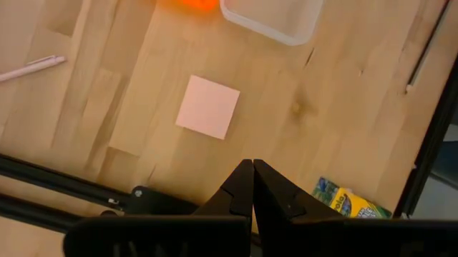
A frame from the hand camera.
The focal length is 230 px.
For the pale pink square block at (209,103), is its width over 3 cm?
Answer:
yes
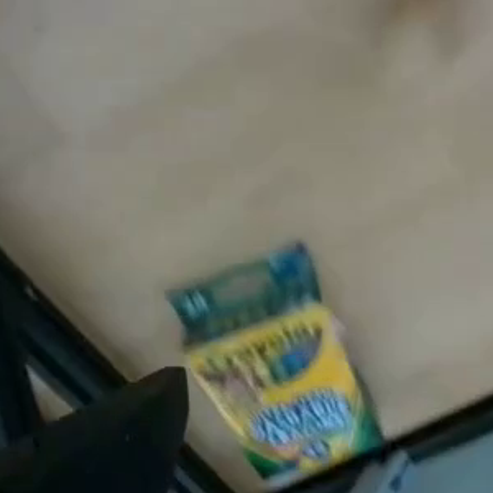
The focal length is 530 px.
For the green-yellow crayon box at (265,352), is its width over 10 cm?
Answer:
no
